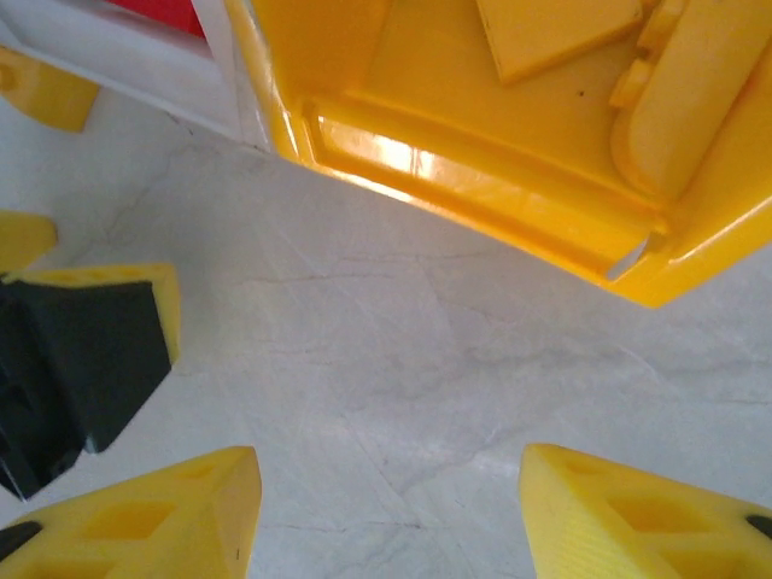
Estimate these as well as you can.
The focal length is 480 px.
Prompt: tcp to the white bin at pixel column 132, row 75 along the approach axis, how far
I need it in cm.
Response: 10.0cm.

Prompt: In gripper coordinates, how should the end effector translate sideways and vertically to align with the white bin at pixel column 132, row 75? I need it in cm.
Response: Left by 8.3cm; up by 6.8cm.

